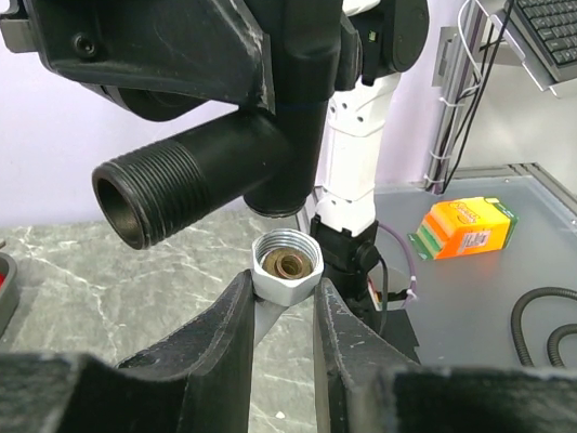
the point at x=552, y=51 distance from lens (cm):
57.5
range to the point at x=37, y=187 (cm):
79.6
the point at x=552, y=404 range from camera (cm):
3.1
